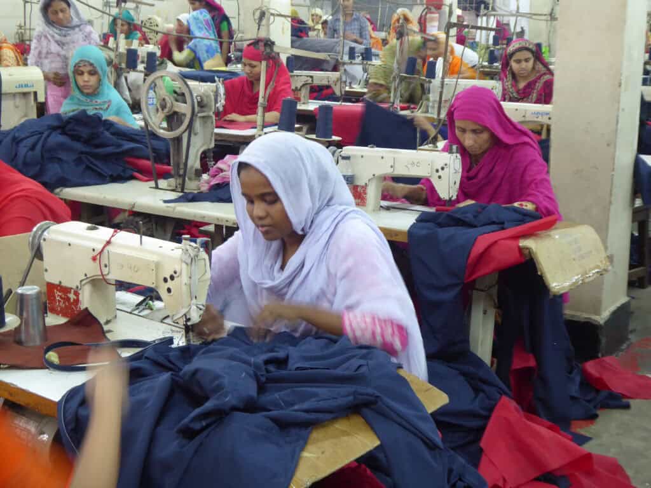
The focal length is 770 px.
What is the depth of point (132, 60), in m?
5.426
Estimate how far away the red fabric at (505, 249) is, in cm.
245.9
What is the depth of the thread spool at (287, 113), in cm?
359.8
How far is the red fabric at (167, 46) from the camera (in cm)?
833.6
